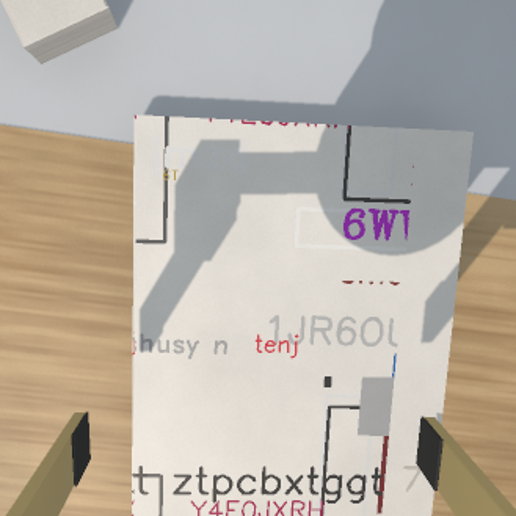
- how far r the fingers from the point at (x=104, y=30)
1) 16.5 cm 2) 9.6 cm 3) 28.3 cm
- 1
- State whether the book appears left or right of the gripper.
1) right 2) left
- 1
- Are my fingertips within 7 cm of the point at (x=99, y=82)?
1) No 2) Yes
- 1
